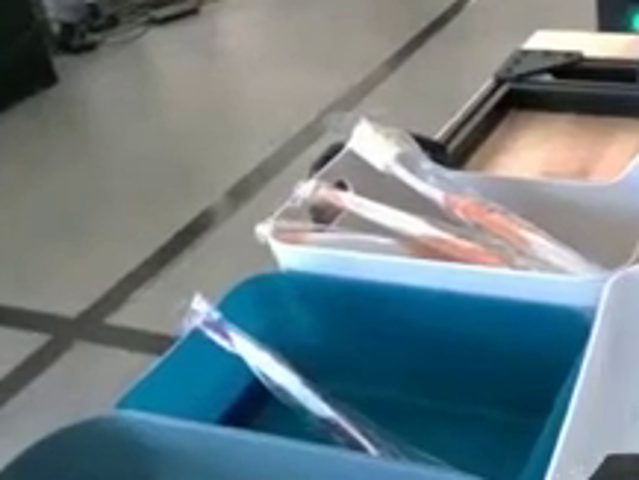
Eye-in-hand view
**Question:** I need the actual distance from point (x=154, y=48) to point (x=581, y=384), not the on-screen one.
[a] 3.65 meters
[b] 6.84 meters
**Answer:** [a] 3.65 meters

**Question:** Checking: how far is point (x=101, y=363) from my camera right now?
[a] 4.05 meters
[b] 2.12 meters
**Answer:** [b] 2.12 meters

**Question:** Can you tell me whether point (x=581, y=384) or point (x=340, y=86) is closer to the camera?
[a] point (x=340, y=86)
[b] point (x=581, y=384)
**Answer:** [b] point (x=581, y=384)

**Question:** Estimate the true distance between point (x=234, y=89) and point (x=340, y=86).
[a] 0.36 meters
[b] 0.17 meters
[c] 0.77 meters
**Answer:** [a] 0.36 meters

**Question:** How far back from the lens is point (x=234, y=89)?
[a] 6.56 meters
[b] 3.36 meters
[c] 1.72 meters
**Answer:** [b] 3.36 meters

**Question:** Is point (x=154, y=48) less than 6 meters out from the lens?
[a] Yes
[b] No
**Answer:** [a] Yes

